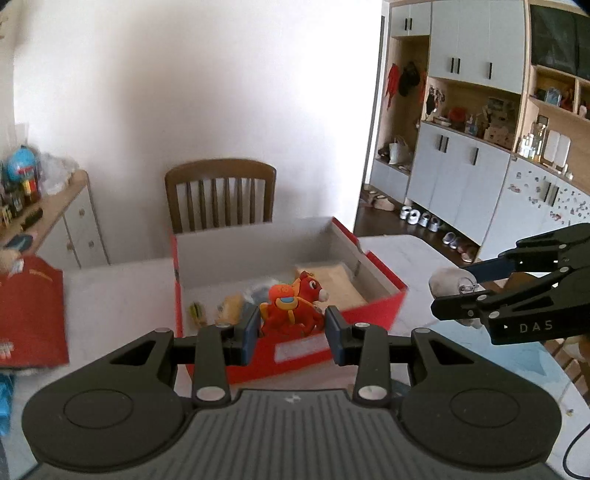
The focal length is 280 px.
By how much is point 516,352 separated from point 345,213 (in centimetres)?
116.7

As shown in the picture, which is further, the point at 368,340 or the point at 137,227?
the point at 137,227

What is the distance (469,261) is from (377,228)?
0.90 m

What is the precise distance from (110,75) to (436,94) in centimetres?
258.0

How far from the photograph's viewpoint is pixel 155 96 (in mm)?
835

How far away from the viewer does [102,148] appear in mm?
849

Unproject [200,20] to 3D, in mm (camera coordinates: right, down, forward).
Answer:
(-335, -836, 728)

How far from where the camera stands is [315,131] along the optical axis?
3.747ft

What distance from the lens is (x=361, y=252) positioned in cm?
41.2

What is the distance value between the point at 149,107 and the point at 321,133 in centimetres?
73.9

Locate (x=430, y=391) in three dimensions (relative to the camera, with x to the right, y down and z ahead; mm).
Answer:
(35, 36, 55)

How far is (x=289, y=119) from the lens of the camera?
107.4 cm

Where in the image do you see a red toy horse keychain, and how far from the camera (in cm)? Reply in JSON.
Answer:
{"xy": [291, 306], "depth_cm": 15.1}

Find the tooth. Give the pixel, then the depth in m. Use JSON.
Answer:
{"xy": [448, 282], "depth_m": 0.181}

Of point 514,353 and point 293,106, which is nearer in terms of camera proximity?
point 514,353

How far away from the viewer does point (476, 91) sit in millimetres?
1771

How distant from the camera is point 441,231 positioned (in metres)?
2.35

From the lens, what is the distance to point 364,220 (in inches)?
99.04

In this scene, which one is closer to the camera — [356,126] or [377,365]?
[377,365]

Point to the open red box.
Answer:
(379,295)

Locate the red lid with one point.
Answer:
[31, 314]
